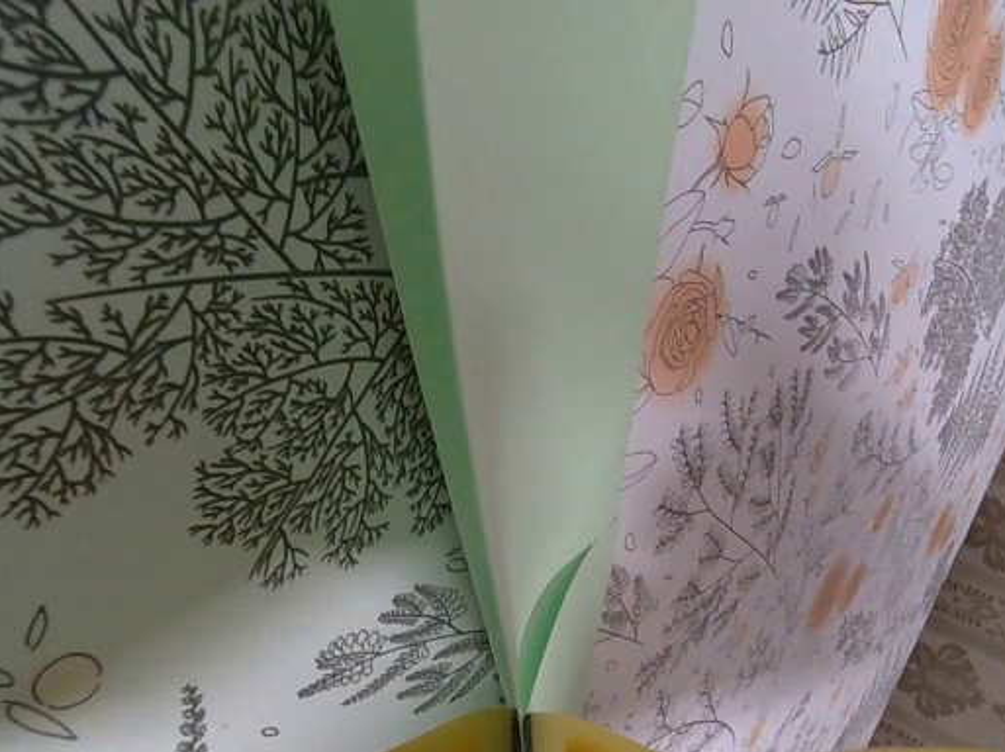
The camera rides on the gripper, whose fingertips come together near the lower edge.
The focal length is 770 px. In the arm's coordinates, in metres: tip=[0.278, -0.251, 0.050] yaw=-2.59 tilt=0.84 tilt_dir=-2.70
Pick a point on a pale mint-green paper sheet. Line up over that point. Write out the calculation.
Pale mint-green paper sheet: at (514, 118)
Spot straight below the gripper: (340, 621)
Gap right in the picture: about 0.036 m
Gap up in the picture: about 0.066 m
Picture right, in the arm's axes = (cos(yaw), sin(yaw)) = (cos(-2.59), sin(-2.59)) = (-0.852, -0.524)
Picture up, in the arm's axes = (-sin(yaw), cos(yaw)) = (0.524, -0.852)
Move = gap right * picture right + gap up * picture up = 0.036 * (-0.852, -0.524) + 0.066 * (0.524, -0.852) = (0.004, -0.075) m
New position = tip + move = (0.278, -0.251) + (0.004, -0.075) = (0.282, -0.326) m
Distance to move = sqrt(0.004^2 + (-0.075)^2) = 0.075 m
Lined up before moving (within 0.02 m)? 0.075 >= 0.02, so no
